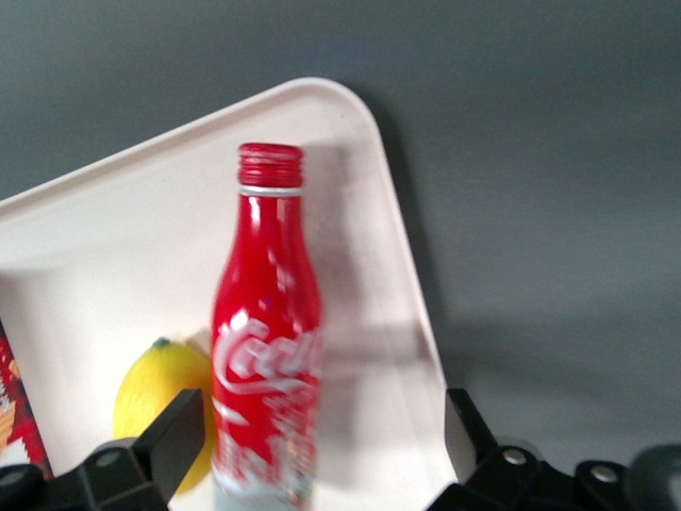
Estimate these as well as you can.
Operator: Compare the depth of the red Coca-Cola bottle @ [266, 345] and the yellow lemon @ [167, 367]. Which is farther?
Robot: the yellow lemon
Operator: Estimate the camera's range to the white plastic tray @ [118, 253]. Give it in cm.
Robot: 25.1 centimeters
